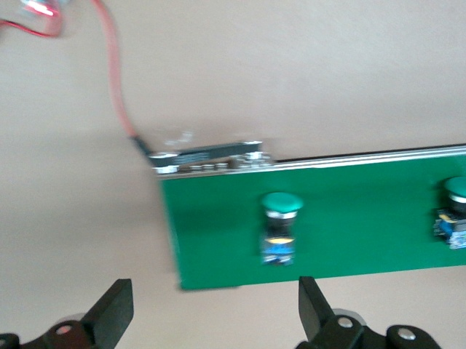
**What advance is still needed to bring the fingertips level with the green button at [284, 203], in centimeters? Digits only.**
15.2

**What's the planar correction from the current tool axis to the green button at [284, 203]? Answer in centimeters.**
right by 6.4, up by 2.1

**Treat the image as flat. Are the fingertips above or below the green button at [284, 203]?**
below

